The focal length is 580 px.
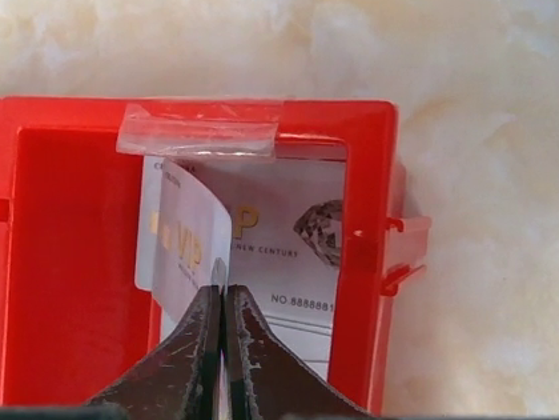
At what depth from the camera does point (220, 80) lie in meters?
0.23

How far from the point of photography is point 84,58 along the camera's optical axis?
0.26 meters

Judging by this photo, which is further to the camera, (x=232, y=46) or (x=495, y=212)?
(x=232, y=46)

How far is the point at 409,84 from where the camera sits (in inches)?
8.08

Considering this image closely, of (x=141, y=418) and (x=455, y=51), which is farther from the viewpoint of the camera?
(x=455, y=51)

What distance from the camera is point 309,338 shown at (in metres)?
0.19

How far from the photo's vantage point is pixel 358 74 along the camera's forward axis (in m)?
0.21

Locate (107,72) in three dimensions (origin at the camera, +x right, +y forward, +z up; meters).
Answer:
(-0.078, 0.255, 0.062)

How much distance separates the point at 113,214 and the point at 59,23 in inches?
4.47

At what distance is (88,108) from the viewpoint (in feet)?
0.52

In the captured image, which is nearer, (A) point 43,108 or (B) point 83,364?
(A) point 43,108

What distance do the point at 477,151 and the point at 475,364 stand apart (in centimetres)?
7.1

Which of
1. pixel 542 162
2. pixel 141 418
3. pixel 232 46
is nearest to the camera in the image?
pixel 141 418

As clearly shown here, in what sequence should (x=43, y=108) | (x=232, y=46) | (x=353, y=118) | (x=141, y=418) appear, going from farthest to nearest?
(x=232, y=46) > (x=43, y=108) > (x=353, y=118) > (x=141, y=418)

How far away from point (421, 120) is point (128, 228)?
115 mm

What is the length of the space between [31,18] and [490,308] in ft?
0.79

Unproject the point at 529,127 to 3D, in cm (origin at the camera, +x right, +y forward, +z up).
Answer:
(8.0, 19.1, 2.7)

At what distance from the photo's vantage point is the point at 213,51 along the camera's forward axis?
9.25 inches

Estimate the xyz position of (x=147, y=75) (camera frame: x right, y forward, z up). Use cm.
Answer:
(-5.8, 24.8, 5.8)

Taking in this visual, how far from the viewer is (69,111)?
162mm

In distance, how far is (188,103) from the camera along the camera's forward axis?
0.15 meters

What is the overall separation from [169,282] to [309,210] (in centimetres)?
5.8

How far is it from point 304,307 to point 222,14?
0.12 meters
